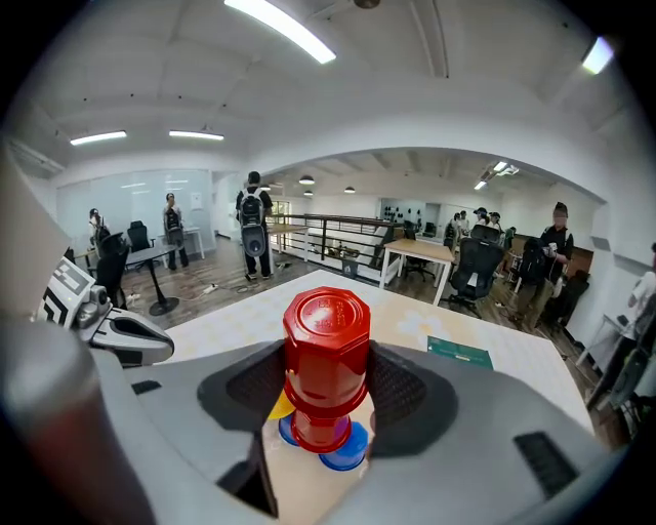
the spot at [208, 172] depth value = 313.2 cm
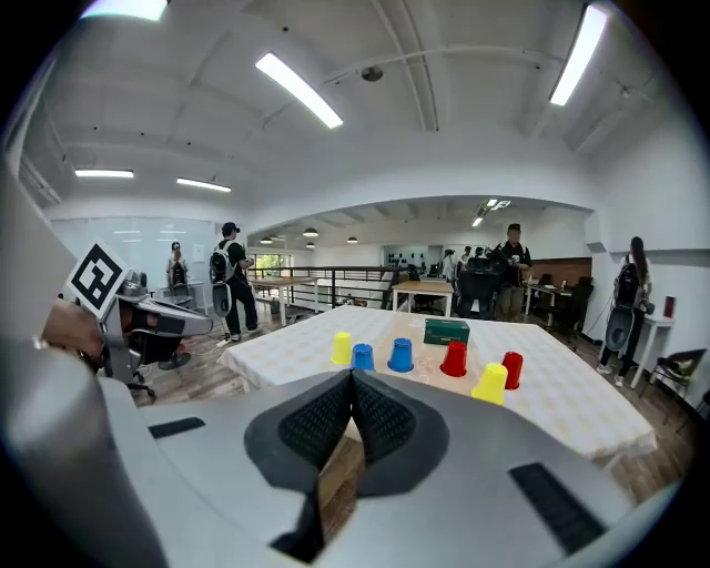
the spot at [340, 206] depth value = 280.9 cm
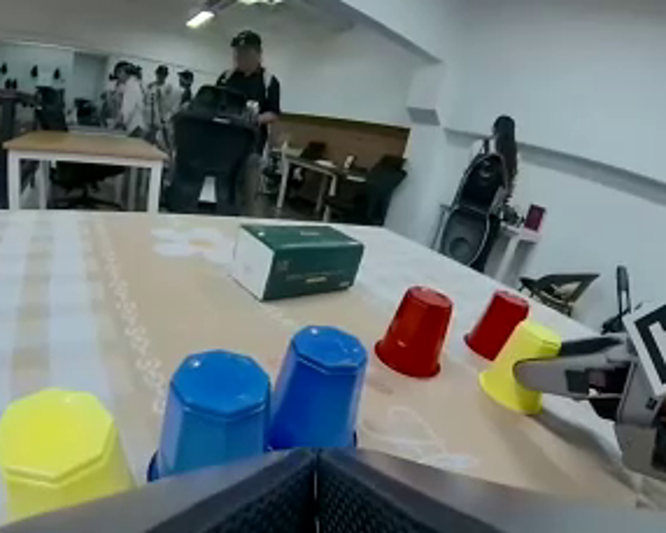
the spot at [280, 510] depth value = 8.1 cm
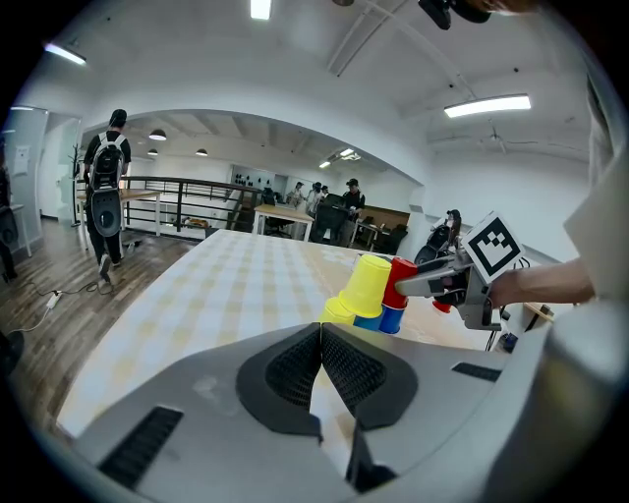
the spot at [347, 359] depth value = 7.5 cm
